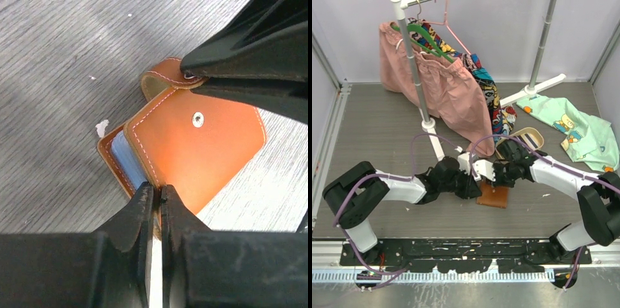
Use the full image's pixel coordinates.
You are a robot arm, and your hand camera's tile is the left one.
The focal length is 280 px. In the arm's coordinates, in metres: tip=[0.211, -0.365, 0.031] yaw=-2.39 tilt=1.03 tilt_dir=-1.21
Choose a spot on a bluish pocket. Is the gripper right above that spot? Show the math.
Bluish pocket: pixel (123, 156)
Going straight down, the gripper lands at: (140, 187)
Gap right in the image ~ -0.015 m
Gap up in the image ~ 0.017 m
Image right, in the arm's axes = (cos(yaw), sin(yaw)) = (cos(-2.39), sin(-2.39)) = (-0.731, -0.683)
Image up, in the arm's axes = (-sin(yaw), cos(yaw)) = (0.683, -0.731)
Move = gap right * image right + gap up * image up = -0.015 * (-0.731, -0.683) + 0.017 * (0.683, -0.731) = (0.023, -0.002) m
Goal = tip + move = (0.211, -0.365) + (0.023, -0.002) = (0.234, -0.367) m
Distance to move = sqrt(0.023**2 + (-0.002)**2) = 0.023 m
Lined up (within 0.02 m)? 0.023 >= 0.02, so no
